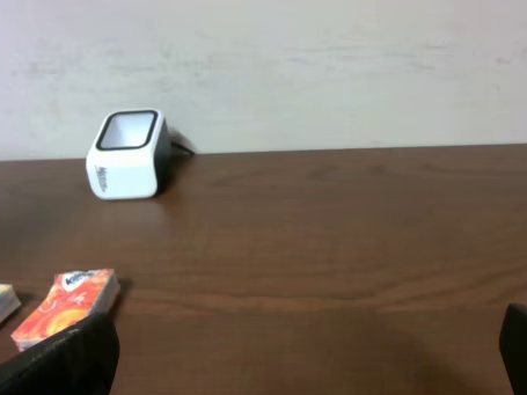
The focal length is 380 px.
If you cut the photo in half but wanted to keep the white barcode scanner, which half would you throw away, right or left?
Answer:
right
To remove the white barcode scanner from the shot by discarding one half, left or right, which half goes?
Answer:
left
